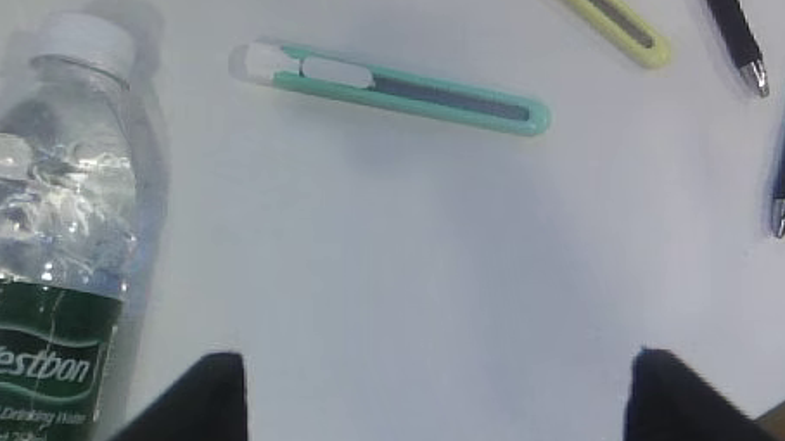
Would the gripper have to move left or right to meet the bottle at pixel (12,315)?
I'm going with left.
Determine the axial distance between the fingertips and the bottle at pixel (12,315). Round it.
Something like 13 cm.
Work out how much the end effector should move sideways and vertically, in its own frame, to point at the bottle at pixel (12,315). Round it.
Move 13 cm to the left and 6 cm down.
